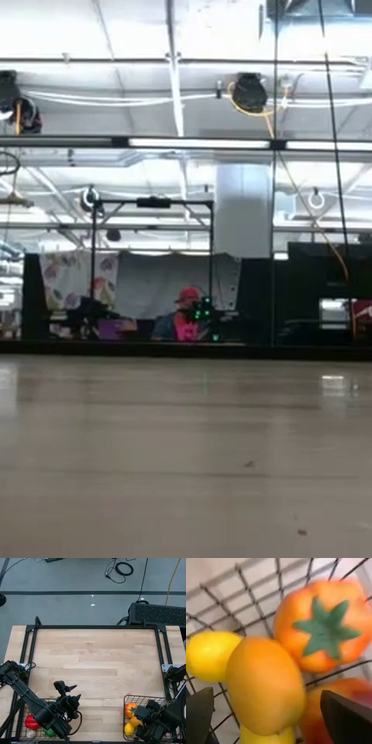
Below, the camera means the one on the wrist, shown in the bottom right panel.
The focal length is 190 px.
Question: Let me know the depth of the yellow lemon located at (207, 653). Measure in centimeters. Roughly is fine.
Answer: 14

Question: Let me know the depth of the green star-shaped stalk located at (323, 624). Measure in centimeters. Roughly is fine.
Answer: 13

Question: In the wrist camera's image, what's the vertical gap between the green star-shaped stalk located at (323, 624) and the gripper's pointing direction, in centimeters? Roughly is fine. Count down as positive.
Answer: -3

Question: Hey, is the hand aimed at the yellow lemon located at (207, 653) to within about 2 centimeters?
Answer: No.

